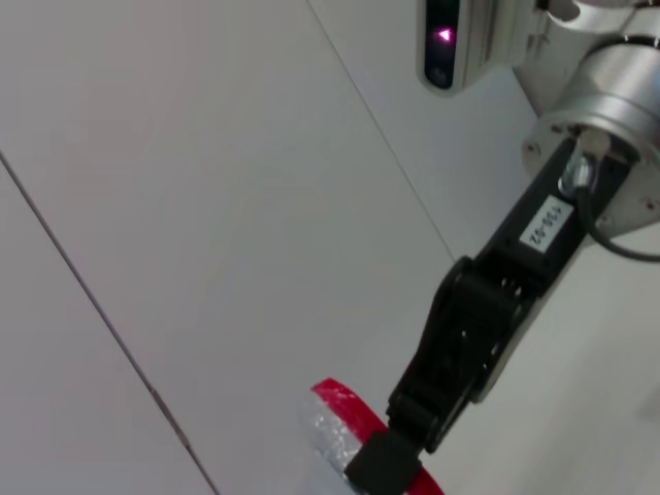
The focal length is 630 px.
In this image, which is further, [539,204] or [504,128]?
[504,128]

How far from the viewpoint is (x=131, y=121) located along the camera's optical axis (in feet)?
1.476

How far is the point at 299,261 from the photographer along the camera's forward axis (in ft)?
1.675

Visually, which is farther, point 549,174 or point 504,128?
point 504,128

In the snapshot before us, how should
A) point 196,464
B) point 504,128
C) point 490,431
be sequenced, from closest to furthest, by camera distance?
point 196,464 → point 490,431 → point 504,128

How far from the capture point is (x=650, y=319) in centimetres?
50.0

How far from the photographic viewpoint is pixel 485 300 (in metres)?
0.211

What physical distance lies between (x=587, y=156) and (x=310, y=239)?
31.7 cm

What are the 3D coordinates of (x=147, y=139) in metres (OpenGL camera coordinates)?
(-0.126, 0.080, -0.454)

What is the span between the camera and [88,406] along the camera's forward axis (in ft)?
1.235

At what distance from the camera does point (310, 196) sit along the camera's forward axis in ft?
1.766

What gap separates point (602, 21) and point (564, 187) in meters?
0.076

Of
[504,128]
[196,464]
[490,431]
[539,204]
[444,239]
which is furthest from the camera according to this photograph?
[504,128]

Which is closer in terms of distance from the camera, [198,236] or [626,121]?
[626,121]

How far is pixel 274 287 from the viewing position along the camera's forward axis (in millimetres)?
487

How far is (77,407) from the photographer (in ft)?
1.222

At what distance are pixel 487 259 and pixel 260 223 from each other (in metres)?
0.297

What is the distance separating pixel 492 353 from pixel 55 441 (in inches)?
10.39

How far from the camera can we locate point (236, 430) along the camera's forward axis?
0.432m

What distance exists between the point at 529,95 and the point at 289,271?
47.2 cm

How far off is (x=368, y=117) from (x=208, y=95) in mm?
178

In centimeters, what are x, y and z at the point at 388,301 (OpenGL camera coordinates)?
(5.8, -4.6, -56.0)

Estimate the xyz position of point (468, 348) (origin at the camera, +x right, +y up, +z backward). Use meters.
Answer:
(0.050, -0.034, -0.216)
